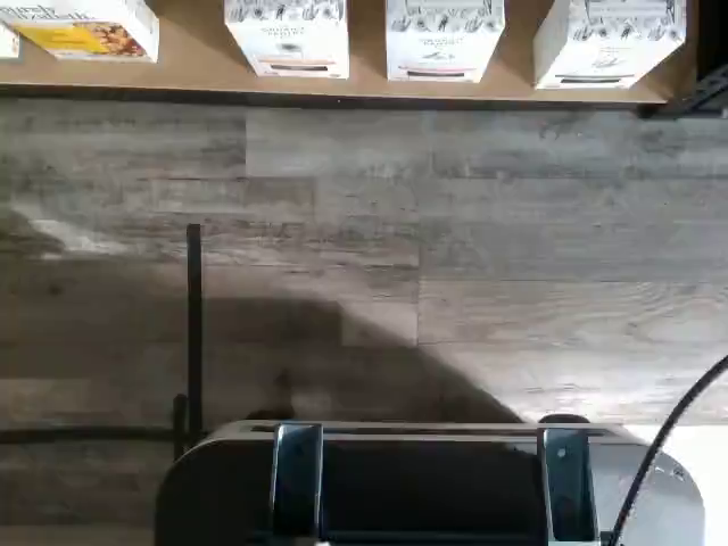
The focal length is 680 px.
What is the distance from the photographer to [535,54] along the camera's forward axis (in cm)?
87.3

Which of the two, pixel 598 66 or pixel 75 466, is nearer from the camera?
pixel 598 66

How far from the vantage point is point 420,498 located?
62.3 cm

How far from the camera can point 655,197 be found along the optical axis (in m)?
0.95

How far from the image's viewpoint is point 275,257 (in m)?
0.97

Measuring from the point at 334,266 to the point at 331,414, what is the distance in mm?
208

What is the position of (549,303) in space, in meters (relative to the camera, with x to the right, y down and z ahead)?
(0.245, 0.024, 0.953)

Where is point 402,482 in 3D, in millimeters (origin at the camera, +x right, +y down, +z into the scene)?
(26, 179, 625)

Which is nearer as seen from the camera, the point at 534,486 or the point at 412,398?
the point at 534,486

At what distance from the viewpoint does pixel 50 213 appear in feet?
3.20

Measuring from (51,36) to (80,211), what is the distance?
24.8 centimetres

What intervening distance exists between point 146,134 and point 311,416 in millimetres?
460

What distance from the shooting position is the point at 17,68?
0.90 m

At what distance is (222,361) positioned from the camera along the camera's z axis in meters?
0.97

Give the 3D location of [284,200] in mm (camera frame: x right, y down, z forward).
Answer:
(-125, -120, 966)

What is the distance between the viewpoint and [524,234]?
0.95m

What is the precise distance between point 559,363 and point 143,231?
0.61 metres

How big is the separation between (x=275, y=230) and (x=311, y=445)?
425mm

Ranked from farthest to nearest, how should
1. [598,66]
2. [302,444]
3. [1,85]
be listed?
[1,85]
[598,66]
[302,444]

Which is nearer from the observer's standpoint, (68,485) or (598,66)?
(598,66)

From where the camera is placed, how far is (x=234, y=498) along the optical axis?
2.048ft

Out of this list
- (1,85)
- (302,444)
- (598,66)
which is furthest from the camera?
(1,85)

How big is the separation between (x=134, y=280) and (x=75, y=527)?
35.9cm
